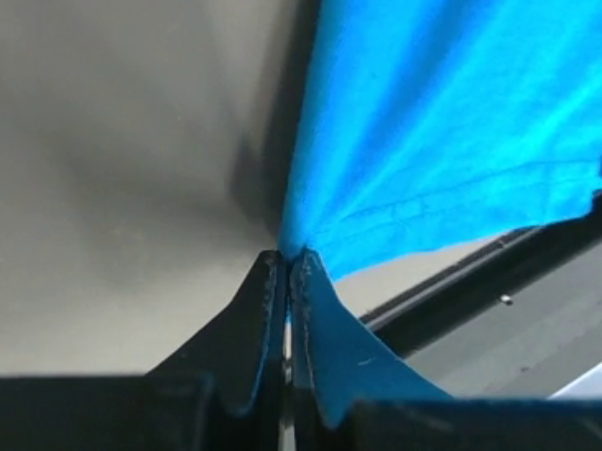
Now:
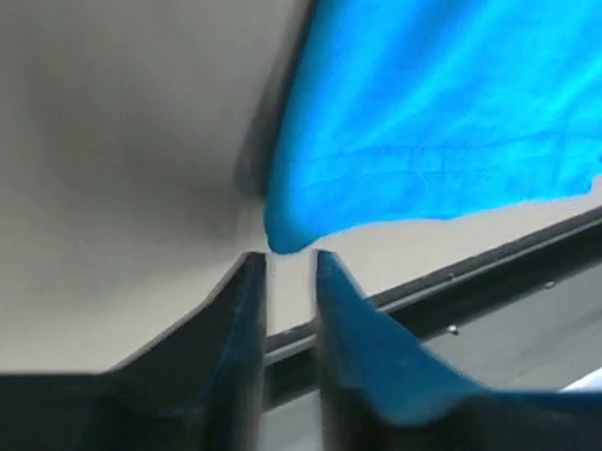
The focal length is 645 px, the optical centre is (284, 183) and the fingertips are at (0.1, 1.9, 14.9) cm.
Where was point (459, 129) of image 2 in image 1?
[436, 175]
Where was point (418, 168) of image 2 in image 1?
[399, 217]
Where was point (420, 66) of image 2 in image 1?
[397, 131]
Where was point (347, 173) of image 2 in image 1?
[333, 239]
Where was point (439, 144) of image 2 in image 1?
[418, 193]
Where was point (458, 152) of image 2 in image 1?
[435, 195]
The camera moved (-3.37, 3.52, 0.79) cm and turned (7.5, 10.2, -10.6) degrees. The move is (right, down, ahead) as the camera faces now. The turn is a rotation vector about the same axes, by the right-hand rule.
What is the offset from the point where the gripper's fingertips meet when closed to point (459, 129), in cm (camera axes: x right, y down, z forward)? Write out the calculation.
Same point in image 1: (436, 175)
Lens distortion: small
With the camera's turn undone = (436, 175) rotated by (-7.5, -10.2, 10.6) degrees = (311, 276)
Disparity in x = 311 - 459 = -148 px
Pixels from centre = 311 - 284 = 27 px
Depth = (focal length * move right - pixels from centre * move ahead) / disparity = (645 * (-3.37) - 27 * 0.79) / (-148) = (-2173.65 - 21.33) / (-148) = -2194.98 / (-148) = 14.8 cm
Right of the camera = (x - centre x) * depth / focal length = (459 - 284) * 14.8 / 645 = 4.0 cm
Down from the camera = (y - centre y) * depth / focal length = (129 - 183) * 14.8 / 645 = -1.2 cm
From the fingertips = (right, down, depth) - fingertips = (4.0, -1.2, 14.8) - (0.1, 1.9, 14.9) = (3.9, -3.1, -0.1) cm
Would closing now pinch that exact spot? no
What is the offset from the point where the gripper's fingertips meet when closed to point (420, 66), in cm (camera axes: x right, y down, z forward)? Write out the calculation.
Same point in image 1: (397, 131)
Lens distortion: small
With the camera's turn undone = (397, 131) rotated by (-7.5, -10.2, 10.6) degrees = (281, 226)
Disparity in y = 226 - 66 = 160 px
Pixels from centre = 226 - 183 = 43 px
Depth = (focal length * move down - pixels from centre * move ahead) / disparity = (645 * 3.52 - 43 * 0.79) / 160 = (2270.4 - 33.97) / 160 = 2236.43 / 160 = 14.0 cm
Right of the camera = (x - centre x) * depth / focal length = (420 - 284) * 14.0 / 645 = 3.0 cm
Down from the camera = (y - centre y) * depth / focal length = (66 - 183) * 14.0 / 645 = -2.5 cm
From the fingertips = (right, down, depth) - fingertips = (3.0, -2.5, 14.0) - (0.1, 1.9, 14.9) = (2.9, -4.4, -0.9) cm
Would closing now pinch that exact spot? no
